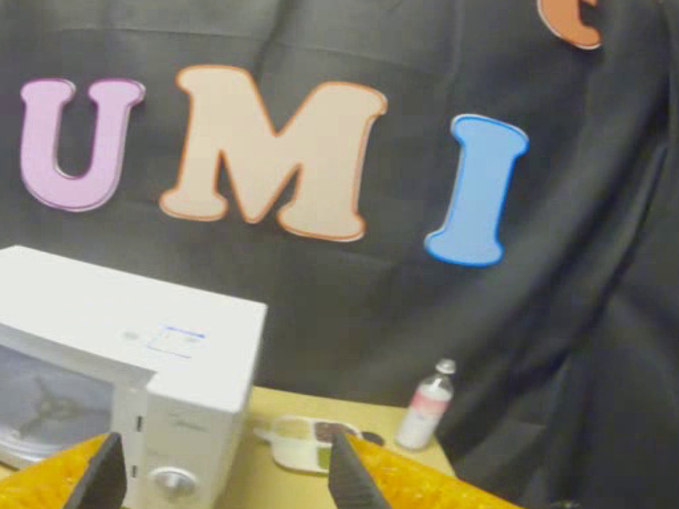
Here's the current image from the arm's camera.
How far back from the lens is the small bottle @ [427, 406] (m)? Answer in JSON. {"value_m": 0.696}
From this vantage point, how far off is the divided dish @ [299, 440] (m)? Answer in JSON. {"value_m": 0.649}
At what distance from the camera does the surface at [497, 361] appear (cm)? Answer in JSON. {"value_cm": 86.7}
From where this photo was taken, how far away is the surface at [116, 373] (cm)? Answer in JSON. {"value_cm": 33.3}
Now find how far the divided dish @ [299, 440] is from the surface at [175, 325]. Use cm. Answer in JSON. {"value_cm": 35.2}
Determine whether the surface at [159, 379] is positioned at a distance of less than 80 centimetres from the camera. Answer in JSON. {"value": true}
